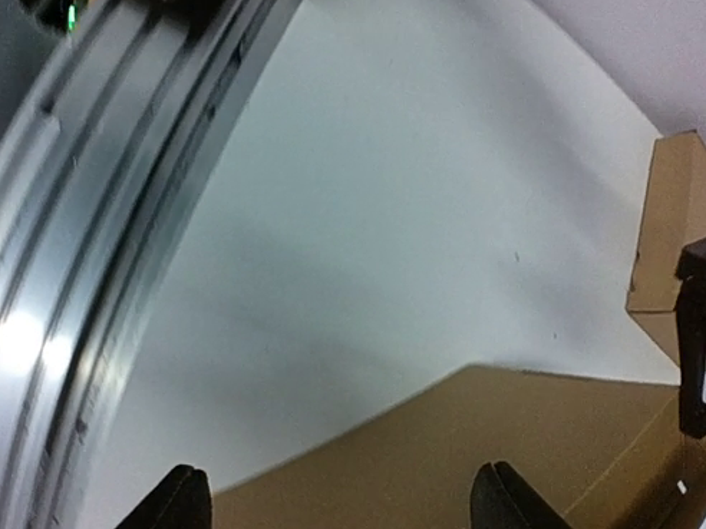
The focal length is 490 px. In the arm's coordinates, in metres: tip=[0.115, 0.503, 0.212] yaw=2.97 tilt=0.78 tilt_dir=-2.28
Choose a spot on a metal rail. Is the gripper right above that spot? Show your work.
Metal rail: pixel (112, 227)
Going straight down, the gripper lands at: (185, 387)
Offset right in the image ~ -0.047 m
Offset up in the image ~ 0.092 m
Image right, in the arm's axes = (cos(yaw), sin(yaw)) = (cos(2.97), sin(2.97)) = (-0.985, 0.171)
Image up, in the arm's axes = (-sin(yaw), cos(yaw)) = (-0.171, -0.985)
Move = offset right * image right + offset up * image up = -0.047 * (-0.985, 0.171) + 0.092 * (-0.171, -0.985) = (0.031, -0.099) m
New position = tip + move = (0.115, 0.503) + (0.031, -0.099) = (0.146, 0.404) m
Distance to move = sqrt(0.031**2 + (-0.099)**2) = 0.104 m
Lined up (within 0.02 m)? 0.104 >= 0.02, so no
